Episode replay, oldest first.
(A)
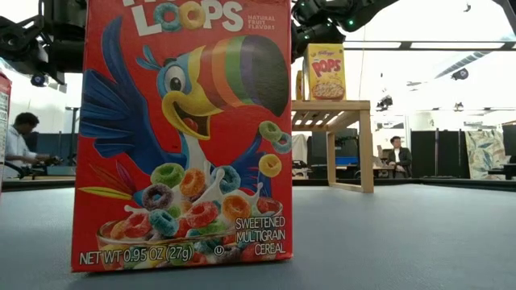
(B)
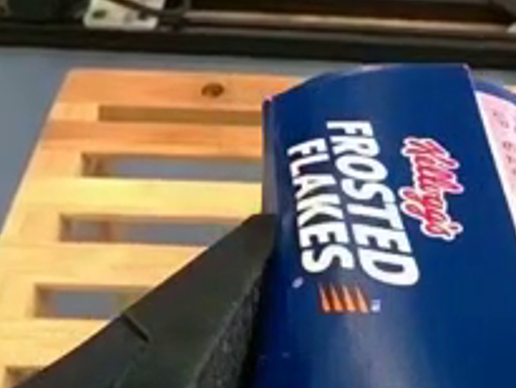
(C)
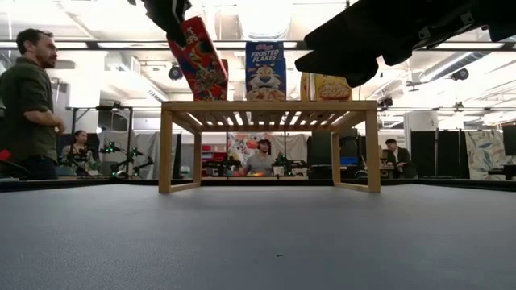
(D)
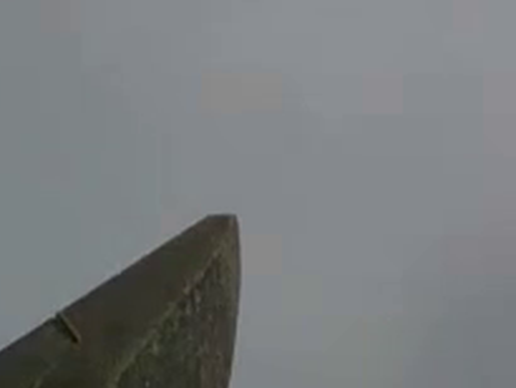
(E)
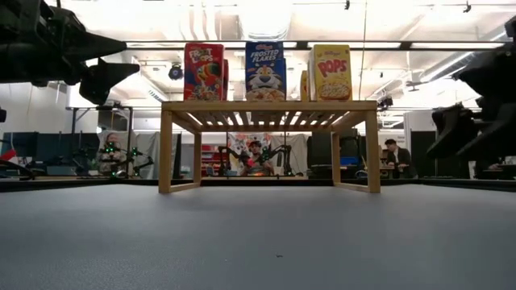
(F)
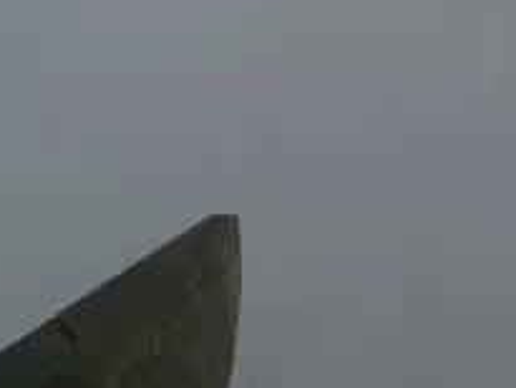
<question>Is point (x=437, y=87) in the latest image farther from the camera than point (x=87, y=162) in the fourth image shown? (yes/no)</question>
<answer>no</answer>
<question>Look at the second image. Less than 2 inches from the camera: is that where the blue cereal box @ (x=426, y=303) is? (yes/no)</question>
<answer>no</answer>
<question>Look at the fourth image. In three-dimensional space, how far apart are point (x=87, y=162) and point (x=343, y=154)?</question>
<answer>4.0 inches</answer>
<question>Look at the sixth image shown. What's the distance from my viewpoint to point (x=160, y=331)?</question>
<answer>2.9 inches</answer>
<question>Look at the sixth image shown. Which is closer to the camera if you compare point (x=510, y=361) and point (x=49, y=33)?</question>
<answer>point (x=510, y=361)</answer>
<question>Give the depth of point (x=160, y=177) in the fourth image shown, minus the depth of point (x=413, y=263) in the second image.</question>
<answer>9.5 inches</answer>
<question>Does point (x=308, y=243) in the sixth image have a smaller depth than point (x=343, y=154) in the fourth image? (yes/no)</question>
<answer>yes</answer>
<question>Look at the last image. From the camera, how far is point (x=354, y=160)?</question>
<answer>7.2 inches</answer>
